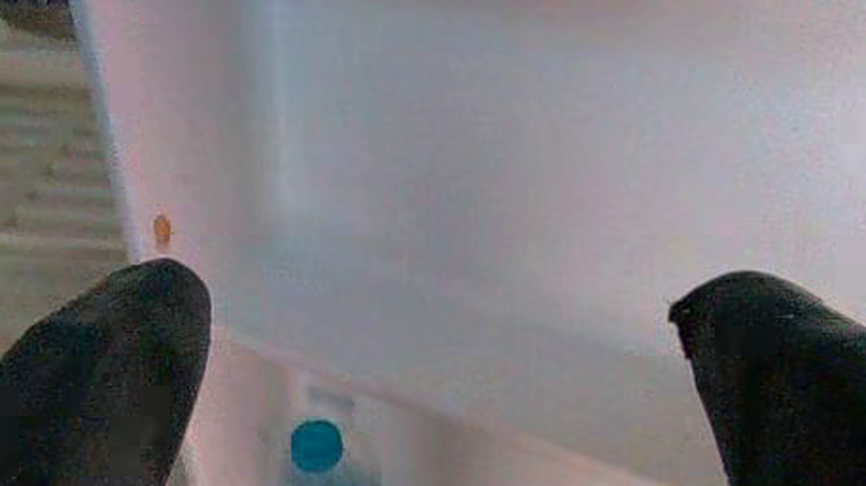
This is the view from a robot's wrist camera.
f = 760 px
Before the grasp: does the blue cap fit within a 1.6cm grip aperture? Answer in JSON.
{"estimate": false}
